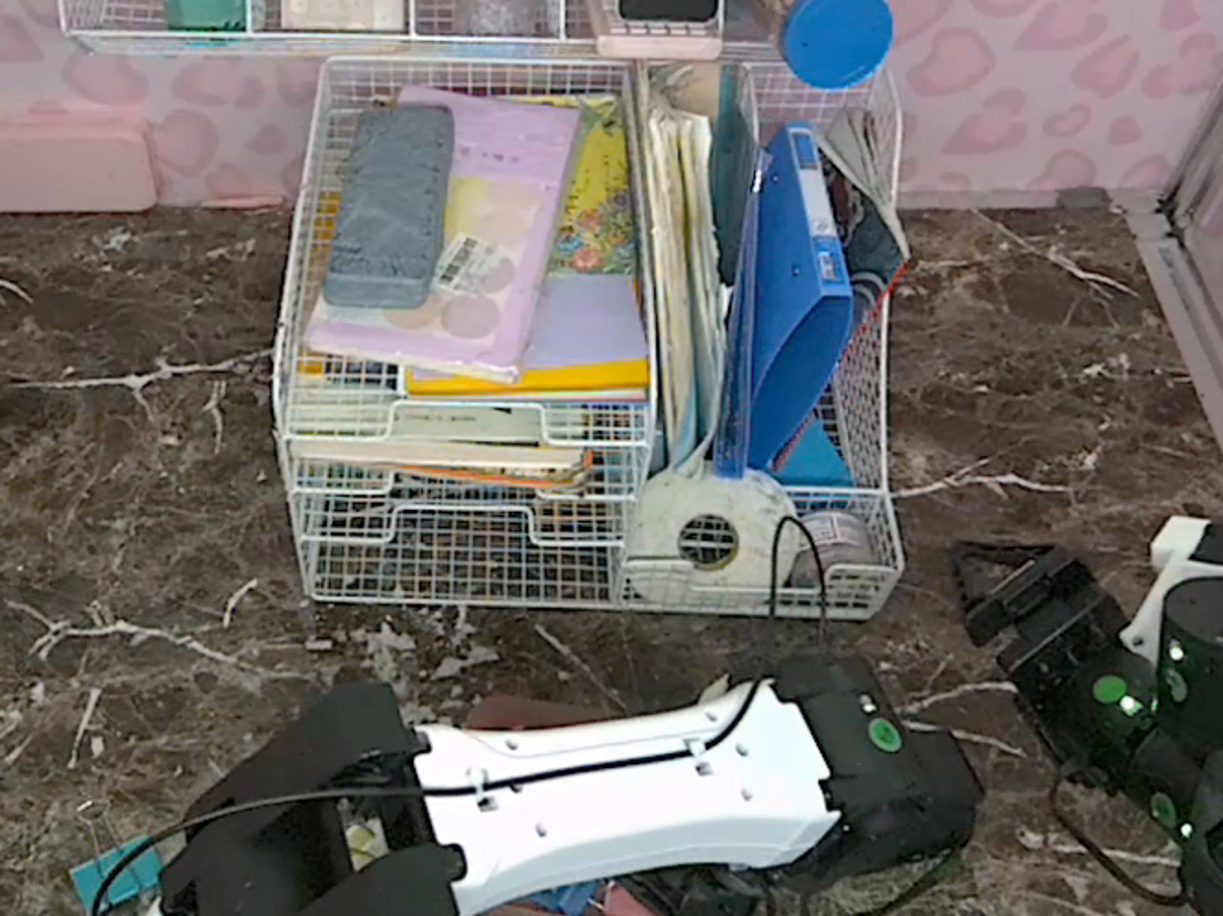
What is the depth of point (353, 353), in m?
0.865
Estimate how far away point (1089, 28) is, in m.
1.133
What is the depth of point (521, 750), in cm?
52.8
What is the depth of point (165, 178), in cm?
124.9
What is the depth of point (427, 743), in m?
0.515
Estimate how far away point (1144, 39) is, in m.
1.137
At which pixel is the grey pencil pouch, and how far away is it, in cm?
(396, 191), 89.6 cm
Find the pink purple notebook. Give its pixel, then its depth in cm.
(514, 159), 95.3 cm
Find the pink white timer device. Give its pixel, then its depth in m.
(662, 2), 0.901 m
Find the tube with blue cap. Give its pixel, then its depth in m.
(837, 30), 0.848 m
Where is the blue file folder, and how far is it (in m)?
(791, 283), 0.914 m
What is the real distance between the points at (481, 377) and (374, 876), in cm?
39.9
